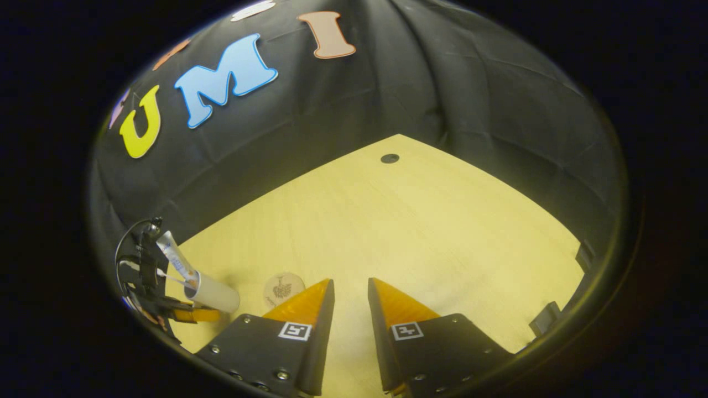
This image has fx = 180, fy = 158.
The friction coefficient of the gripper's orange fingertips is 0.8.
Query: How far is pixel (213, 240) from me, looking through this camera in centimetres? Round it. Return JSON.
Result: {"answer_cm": 42}
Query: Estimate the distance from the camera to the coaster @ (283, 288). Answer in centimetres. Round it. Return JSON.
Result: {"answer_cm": 25}
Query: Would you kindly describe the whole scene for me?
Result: A fisheye camera looks past two black gripper jaws with orange tips towards a light yellow wooden surface. A pale cup with a tube-like item in it and a round wooden disc are on the left. Behind them hangs a dark curtain decorated with colourful letters.
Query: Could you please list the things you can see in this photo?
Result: I can see a gripper with orange fingertips, a table, a round wooden disc, a pale cup holding a tube-like item, and colourful letters on a black curtain.
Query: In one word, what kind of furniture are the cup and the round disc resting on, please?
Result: Table
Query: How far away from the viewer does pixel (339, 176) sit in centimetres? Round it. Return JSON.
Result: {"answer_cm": 49}
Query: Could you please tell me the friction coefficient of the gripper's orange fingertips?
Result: It is 0.8.
